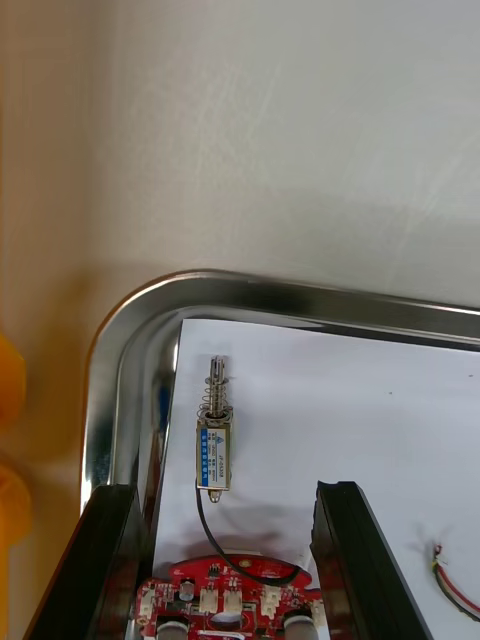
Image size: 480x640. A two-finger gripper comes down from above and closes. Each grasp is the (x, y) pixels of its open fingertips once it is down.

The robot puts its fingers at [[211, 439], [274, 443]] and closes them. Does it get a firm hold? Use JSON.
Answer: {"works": false, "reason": "finger_hits_object"}

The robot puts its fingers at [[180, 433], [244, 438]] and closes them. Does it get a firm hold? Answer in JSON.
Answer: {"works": true}

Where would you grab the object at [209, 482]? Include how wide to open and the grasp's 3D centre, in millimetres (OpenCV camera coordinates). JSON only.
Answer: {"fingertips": [[168, 430], [255, 430]], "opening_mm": 36, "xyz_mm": [-7, 50, 164]}

